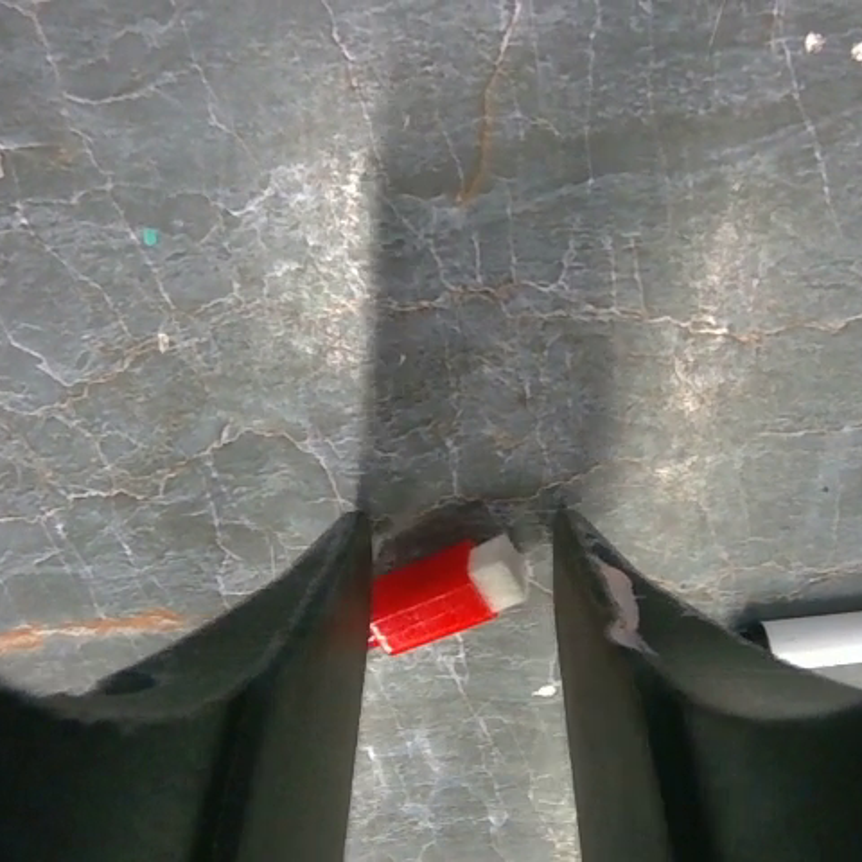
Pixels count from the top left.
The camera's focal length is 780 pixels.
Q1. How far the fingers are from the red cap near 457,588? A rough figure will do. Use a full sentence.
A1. Measured at the fingertips, my distance to the red cap near 457,588 is 0.01 meters.

